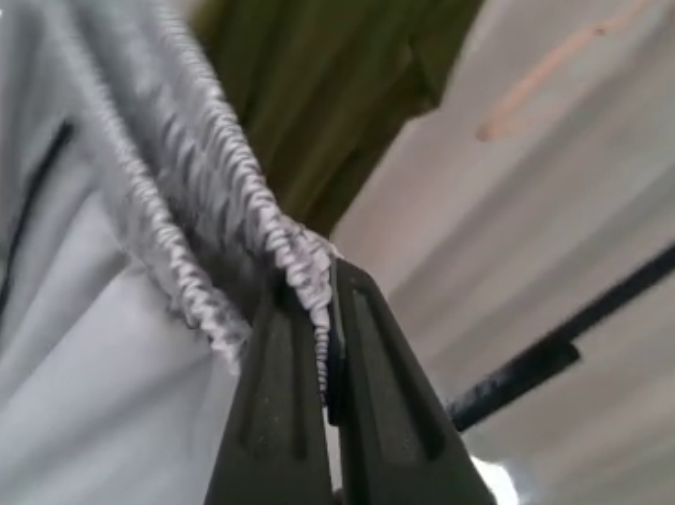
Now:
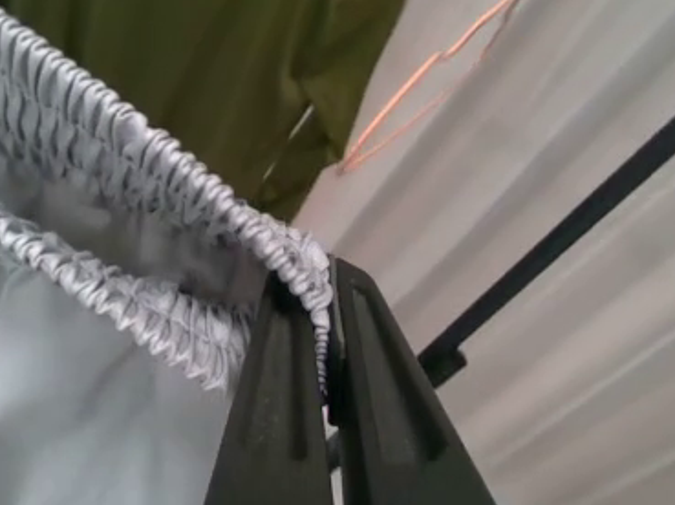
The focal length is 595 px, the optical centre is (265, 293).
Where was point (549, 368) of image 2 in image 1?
[660, 390]
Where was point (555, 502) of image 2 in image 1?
out of view
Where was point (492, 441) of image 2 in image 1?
[588, 461]
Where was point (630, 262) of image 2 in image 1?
out of view
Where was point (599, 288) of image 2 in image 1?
out of view
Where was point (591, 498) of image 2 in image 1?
out of view
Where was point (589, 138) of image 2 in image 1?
out of view
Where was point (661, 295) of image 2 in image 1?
out of view
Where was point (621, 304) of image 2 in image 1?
out of view
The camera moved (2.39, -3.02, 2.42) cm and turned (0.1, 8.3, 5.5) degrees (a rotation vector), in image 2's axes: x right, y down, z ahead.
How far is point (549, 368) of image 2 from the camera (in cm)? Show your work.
In image 1: (660, 390)
Lens distortion: small
With the camera's turn undone = (660, 390) rotated by (-0.1, -8.3, -5.5) degrees = (553, 352)
Shift in y = 352 - 368 = -16 px
Pixels from centre = 352 - 293 = 59 px
Depth = (focal length * move down - pixels from centre * move ahead) / shift = (595 * (-3.02) - 59 * 2.42) / (-16) = (-1796.9 - 142.78) / (-16) = -1939.68 / (-16) = 121.2 cm
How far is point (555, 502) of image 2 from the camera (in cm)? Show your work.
In image 1: out of view, so can't triangulate
Depth ≈ 135.1 cm
